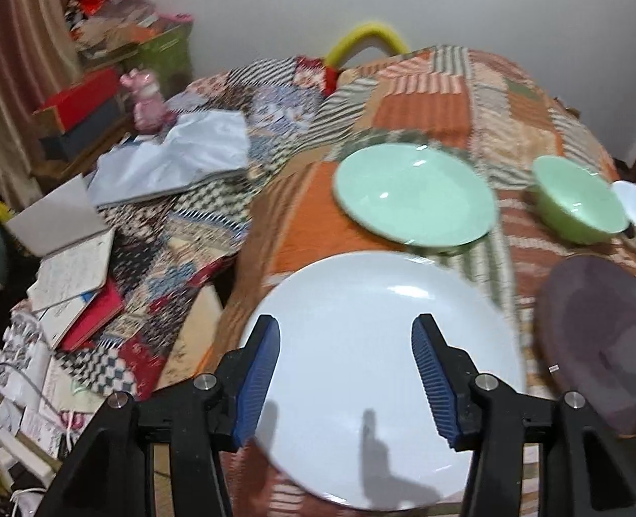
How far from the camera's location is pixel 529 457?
0.454 feet

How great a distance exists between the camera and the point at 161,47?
3.533ft

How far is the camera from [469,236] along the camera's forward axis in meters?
0.275

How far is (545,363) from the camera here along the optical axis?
18.7 cm

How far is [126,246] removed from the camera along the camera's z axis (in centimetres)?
52.6

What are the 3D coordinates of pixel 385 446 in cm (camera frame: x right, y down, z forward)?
(3.8, 11.5, 16.2)

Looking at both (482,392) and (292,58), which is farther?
(292,58)

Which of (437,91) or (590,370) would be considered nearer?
(590,370)

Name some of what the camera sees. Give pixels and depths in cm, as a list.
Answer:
- pale bag (174, 159): 60.1 cm
- white plate (377, 373): 20.2 cm
- green plate (413, 200): 32.5 cm
- green bowl (578, 205): 30.4 cm
- purple plate (606, 337): 18.3 cm

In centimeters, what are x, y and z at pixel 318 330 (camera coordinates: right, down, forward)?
(0.0, 5.2, 22.2)

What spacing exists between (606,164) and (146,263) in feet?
3.280

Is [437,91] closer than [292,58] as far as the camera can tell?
Yes

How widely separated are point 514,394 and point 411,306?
17.3 centimetres

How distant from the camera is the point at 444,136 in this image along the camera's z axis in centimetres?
43.2

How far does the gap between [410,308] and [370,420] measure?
0.095 m

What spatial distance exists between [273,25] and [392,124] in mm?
1319

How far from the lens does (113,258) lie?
510 millimetres

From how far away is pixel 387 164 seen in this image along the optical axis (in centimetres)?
36.8
